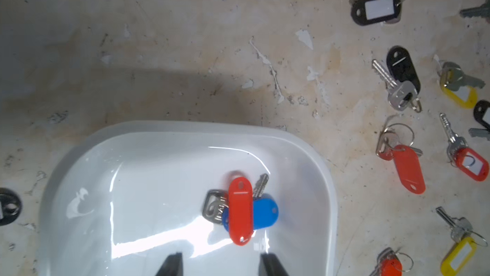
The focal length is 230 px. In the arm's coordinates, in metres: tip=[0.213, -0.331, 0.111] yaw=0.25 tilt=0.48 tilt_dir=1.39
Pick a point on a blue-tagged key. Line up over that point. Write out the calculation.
Blue-tagged key: pixel (267, 212)
Going straight down, the gripper lands at: (203, 194)
Gap right in the image ≈ 0.053 m
Gap up in the image ≈ -0.016 m
Image right, in the arm's axes = (cos(yaw), sin(yaw)) = (cos(0.25), sin(0.25)) = (0.969, 0.247)
Image up, in the arm's axes = (-sin(yaw), cos(yaw)) = (-0.247, 0.969)
Move = gap right × image right + gap up × image up = 0.053 × (0.969, 0.247) + (-0.016) × (-0.247, 0.969) = (0.055, -0.002) m
Goal = tip + move = (0.213, -0.331) + (0.055, -0.002) = (0.268, -0.333) m
Distance to move = √(0.055² + (-0.002)²) = 0.055 m
Lined up before the move (within 0.02 m)? 0.055 ≥ 0.02, so no
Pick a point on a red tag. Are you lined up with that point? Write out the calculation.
Red tag: pixel (241, 202)
Going straight down, the gripper lands at: (203, 194)
Gap right in the image ≈ 0.030 m
Gap up in the image ≈ -0.005 m
Image right, in the arm's axes = (cos(yaw), sin(yaw)) = (cos(0.25), sin(0.25)) = (0.969, 0.247)
Image up, in the arm's axes = (-sin(yaw), cos(yaw)) = (-0.247, 0.969)
Move = gap right × image right + gap up × image up = 0.030 × (0.969, 0.247) + (-0.005) × (-0.247, 0.969) = (0.030, 0.003) m
Goal = tip + move = (0.213, -0.331) + (0.030, 0.003) = (0.243, -0.328) m
Distance to move = √(0.030² + 0.003²) = 0.030 m
Lined up (within 0.02 m)? 0.030 ≥ 0.02, so no
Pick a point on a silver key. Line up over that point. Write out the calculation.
Silver key: pixel (403, 89)
Going straight down, the gripper lands at: (203, 194)
Gap right in the image ≈ 0.191 m
Gap up in the image ≈ 0.083 m
Image right, in the arm's axes = (cos(yaw), sin(yaw)) = (cos(0.25), sin(0.25)) = (0.969, 0.247)
Image up, in the arm's axes = (-sin(yaw), cos(yaw)) = (-0.247, 0.969)
Move = gap right × image right + gap up × image up = 0.191 × (0.969, 0.247) + 0.083 × (-0.247, 0.969) = (0.165, 0.128) m
Goal = tip + move = (0.213, -0.331) + (0.165, 0.128) = (0.378, -0.203) m
Distance to move = √(0.165² + 0.128²) = 0.209 m
Lined up before the move (within 0.02 m)? 0.209 ≥ 0.02, so no
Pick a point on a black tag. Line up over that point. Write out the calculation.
Black tag: pixel (489, 115)
Going straight down, the gripper lands at: (203, 194)
Gap right in the image ≈ 0.303 m
Gap up in the image ≈ 0.060 m
Image right, in the arm's axes = (cos(yaw), sin(yaw)) = (cos(0.25), sin(0.25)) = (0.969, 0.247)
Image up, in the arm's axes = (-sin(yaw), cos(yaw)) = (-0.247, 0.969)
Move = gap right × image right + gap up × image up = 0.303 × (0.969, 0.247) + 0.060 × (-0.247, 0.969) = (0.279, 0.133) m
Goal = tip + move = (0.213, -0.331) + (0.279, 0.133) = (0.492, -0.198) m
Distance to move = √(0.279² + 0.133²) = 0.309 m
Lined up before the move (within 0.02 m)? 0.309 ≥ 0.02, so no
